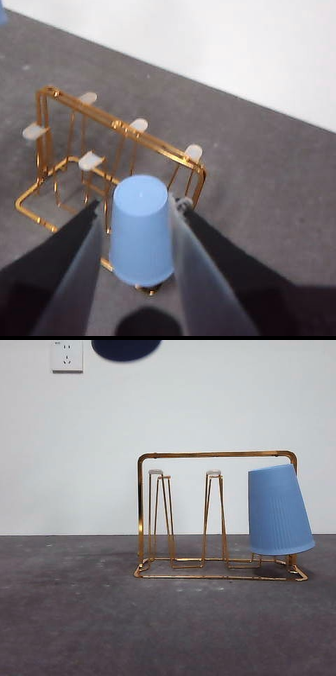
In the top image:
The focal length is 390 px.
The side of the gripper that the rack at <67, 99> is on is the left.
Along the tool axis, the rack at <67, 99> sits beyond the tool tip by 35.4cm.
